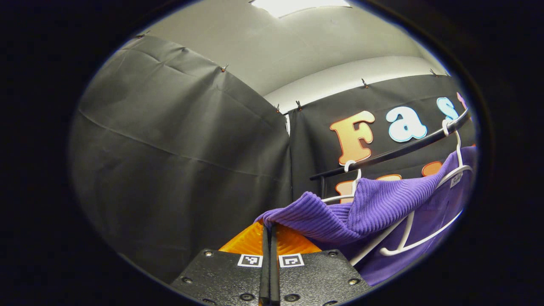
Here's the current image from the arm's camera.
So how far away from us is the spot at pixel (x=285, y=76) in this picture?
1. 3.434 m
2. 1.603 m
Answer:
2. 1.603 m
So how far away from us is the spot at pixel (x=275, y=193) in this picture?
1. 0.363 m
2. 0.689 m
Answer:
2. 0.689 m
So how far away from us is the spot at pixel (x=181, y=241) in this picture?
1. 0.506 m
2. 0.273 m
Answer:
2. 0.273 m
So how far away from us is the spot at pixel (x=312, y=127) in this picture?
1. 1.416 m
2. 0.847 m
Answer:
2. 0.847 m
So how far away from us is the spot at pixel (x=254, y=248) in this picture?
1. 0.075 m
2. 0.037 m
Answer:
1. 0.075 m
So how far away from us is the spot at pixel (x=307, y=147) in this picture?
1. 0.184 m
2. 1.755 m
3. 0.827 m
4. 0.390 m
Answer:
3. 0.827 m
